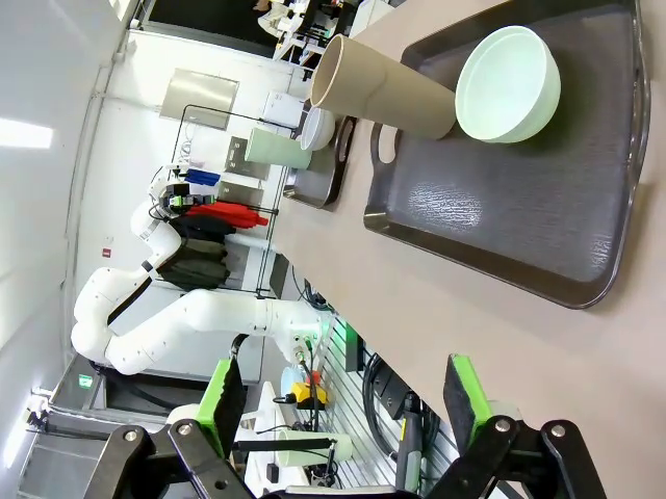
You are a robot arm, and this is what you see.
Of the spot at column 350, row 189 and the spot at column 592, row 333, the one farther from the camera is the spot at column 350, row 189.
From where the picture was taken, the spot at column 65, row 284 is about 3.65 m away.
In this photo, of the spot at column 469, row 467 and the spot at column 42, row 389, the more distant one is the spot at column 42, row 389.
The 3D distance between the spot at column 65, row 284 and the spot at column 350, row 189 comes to 4.42 m.
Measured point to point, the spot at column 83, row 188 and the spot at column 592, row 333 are 4.71 m apart.
